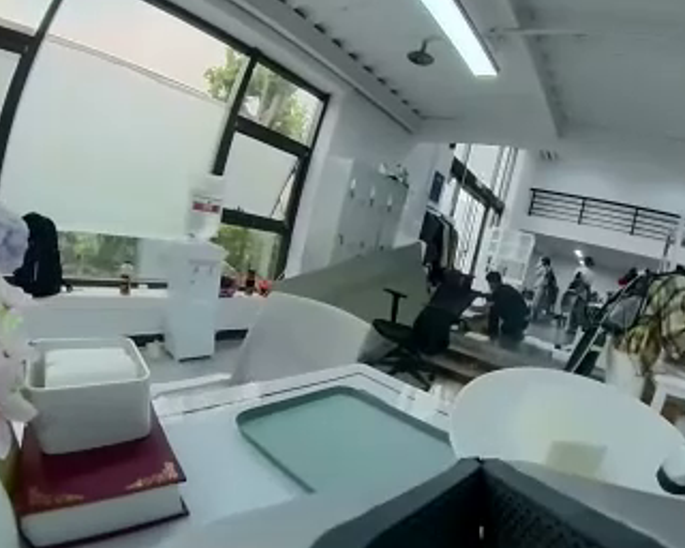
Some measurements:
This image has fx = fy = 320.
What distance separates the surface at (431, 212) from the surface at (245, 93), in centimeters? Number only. 272.2
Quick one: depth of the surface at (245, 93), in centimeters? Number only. 303.1
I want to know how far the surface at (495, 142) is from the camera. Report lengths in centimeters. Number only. 332.8
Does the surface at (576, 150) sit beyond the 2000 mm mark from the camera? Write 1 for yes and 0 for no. 1
